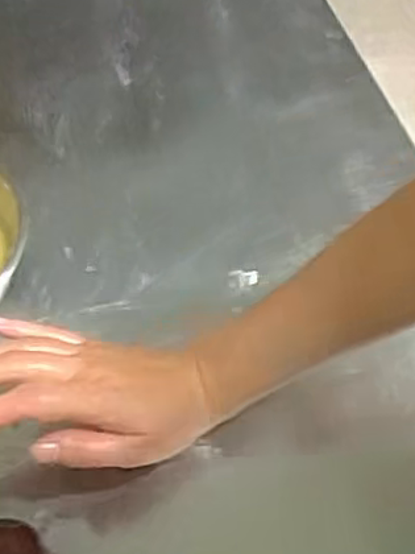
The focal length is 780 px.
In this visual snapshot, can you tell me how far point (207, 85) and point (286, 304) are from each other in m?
0.328

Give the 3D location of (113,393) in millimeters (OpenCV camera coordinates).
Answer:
(-52, 65, 447)

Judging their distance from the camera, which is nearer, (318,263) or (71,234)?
(318,263)

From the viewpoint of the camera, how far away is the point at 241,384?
0.473 meters

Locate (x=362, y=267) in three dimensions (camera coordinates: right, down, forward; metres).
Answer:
(0.086, -0.006, 0.434)

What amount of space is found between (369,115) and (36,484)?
0.423 metres

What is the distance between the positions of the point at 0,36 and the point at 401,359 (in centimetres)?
48.4

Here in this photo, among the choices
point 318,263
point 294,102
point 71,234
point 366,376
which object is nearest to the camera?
point 318,263

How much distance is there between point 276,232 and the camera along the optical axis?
606 millimetres

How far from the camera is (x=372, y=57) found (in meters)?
1.938

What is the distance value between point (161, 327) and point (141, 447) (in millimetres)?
132

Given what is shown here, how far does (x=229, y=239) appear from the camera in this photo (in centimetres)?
60.8

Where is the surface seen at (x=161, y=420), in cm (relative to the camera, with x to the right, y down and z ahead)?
(-2.6, 8.1, 45.9)

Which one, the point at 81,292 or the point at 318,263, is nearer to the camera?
the point at 318,263

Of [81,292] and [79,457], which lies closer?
[79,457]

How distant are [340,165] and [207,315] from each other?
0.184m

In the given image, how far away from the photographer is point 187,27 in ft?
2.512

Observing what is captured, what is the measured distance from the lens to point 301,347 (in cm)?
45.8

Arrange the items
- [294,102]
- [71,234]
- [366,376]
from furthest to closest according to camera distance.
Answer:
1. [294,102]
2. [71,234]
3. [366,376]

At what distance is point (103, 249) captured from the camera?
0.613 meters

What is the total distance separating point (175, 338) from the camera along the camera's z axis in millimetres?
570

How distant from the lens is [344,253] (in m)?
0.442

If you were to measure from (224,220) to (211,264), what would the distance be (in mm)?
42
